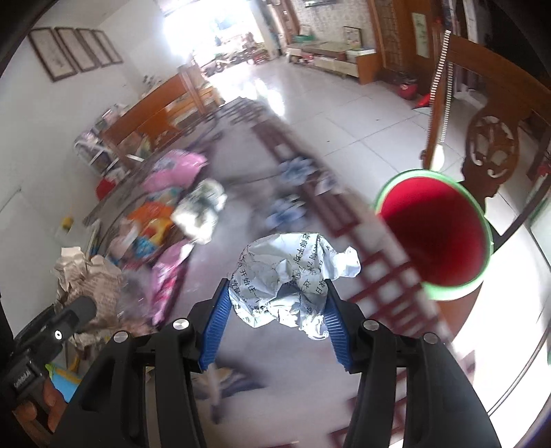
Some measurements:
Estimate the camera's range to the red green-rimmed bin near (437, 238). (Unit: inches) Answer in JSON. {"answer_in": 15.7}
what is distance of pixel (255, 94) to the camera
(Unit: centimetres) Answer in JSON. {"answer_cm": 245.8}
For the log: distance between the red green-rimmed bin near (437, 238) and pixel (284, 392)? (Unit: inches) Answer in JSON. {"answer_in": 18.4}
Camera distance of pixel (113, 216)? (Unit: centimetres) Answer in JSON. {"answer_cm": 51.5}
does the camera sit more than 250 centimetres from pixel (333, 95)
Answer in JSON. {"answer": false}
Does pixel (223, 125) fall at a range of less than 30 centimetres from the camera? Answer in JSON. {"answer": false}
